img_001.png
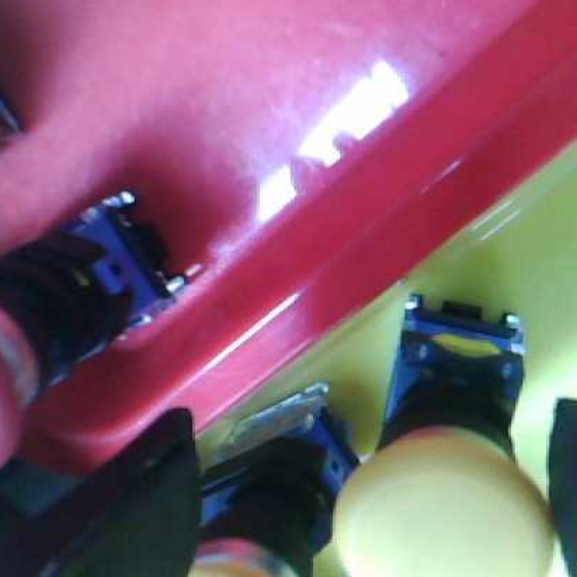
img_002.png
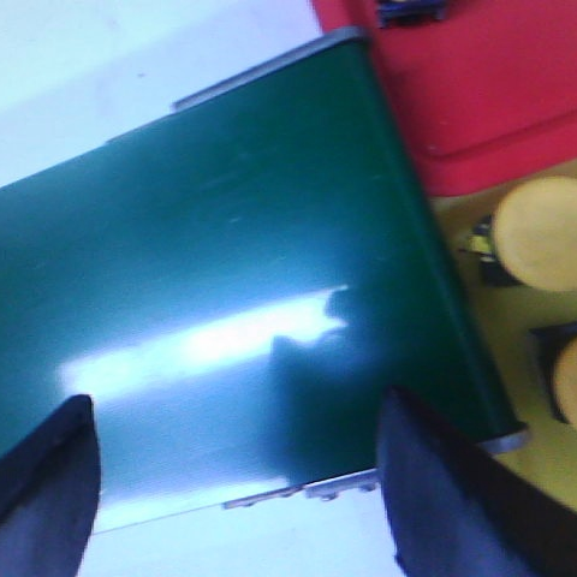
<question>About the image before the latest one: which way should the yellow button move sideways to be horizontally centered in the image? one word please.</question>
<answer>left</answer>
